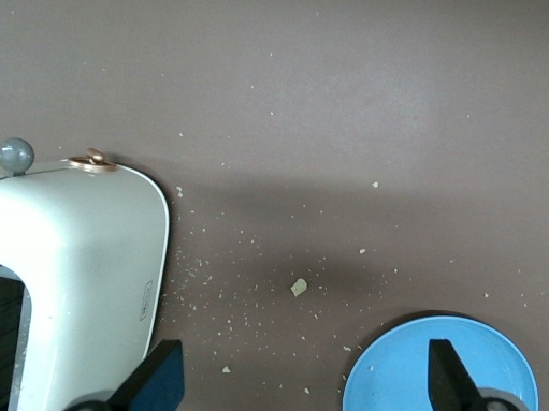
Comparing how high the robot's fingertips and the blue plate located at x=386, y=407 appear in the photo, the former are higher.
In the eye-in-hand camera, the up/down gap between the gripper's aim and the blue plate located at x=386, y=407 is 191 mm down.
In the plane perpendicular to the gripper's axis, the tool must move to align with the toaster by 163 mm left and 29 mm up.
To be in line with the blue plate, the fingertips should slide 66 mm right.
